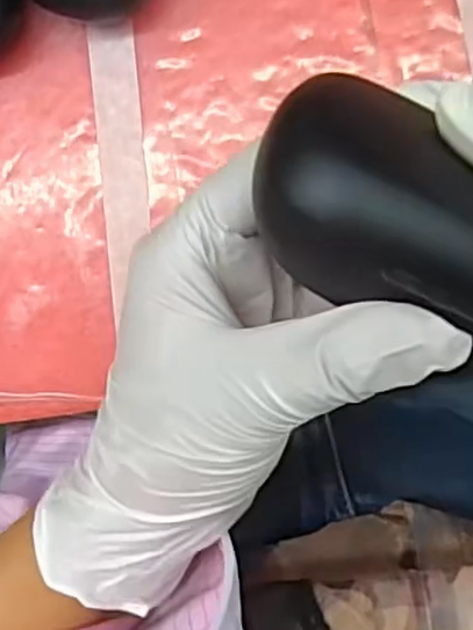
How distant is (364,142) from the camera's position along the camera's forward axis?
16.6 centimetres

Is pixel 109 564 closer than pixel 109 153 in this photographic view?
Yes

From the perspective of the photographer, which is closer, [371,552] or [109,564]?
[109,564]

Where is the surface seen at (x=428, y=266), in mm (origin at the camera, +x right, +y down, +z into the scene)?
(40, -10, 154)

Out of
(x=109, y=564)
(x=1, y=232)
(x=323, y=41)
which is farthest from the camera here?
(x=1, y=232)

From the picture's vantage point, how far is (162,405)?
19.3 cm

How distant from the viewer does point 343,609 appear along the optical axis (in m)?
0.208

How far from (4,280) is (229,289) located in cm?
15.0

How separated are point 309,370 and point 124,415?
0.060 metres

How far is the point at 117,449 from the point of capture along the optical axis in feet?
0.662

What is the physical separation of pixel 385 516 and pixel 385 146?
19.0 centimetres

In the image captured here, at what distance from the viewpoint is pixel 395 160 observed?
0.540 ft

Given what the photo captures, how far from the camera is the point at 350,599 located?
21.2 cm

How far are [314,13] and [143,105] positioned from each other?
7.6 centimetres

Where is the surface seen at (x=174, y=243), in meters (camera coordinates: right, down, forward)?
(-0.016, -0.019, 0.193)

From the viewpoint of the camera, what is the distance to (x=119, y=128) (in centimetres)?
29.8

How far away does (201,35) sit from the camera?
0.289 m

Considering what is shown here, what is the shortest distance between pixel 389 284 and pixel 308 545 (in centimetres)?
18.2

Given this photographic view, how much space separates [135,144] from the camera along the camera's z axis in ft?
0.977

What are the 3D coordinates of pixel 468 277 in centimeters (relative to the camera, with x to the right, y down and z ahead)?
(4.9, -0.8, 15.7)

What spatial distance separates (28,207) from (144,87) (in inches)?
2.75

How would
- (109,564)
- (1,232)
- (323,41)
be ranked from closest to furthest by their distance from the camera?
(109,564)
(323,41)
(1,232)

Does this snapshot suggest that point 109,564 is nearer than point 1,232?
Yes
